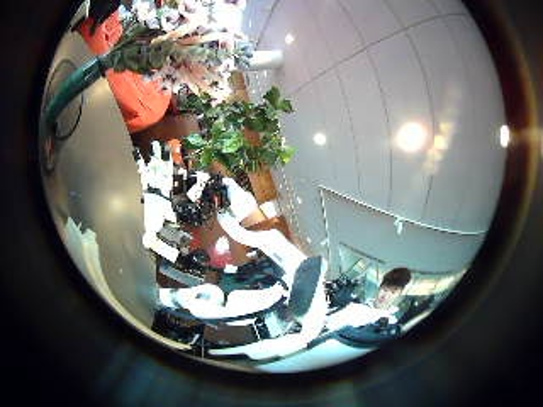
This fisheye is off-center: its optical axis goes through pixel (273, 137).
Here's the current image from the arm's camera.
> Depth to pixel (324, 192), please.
Around 2.667 m.
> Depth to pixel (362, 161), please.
Around 1.615 m.
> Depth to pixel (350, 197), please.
Around 1.938 m.
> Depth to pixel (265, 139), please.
Around 1.916 m.
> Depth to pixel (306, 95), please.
Around 2.486 m.
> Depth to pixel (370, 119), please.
Around 1.347 m.
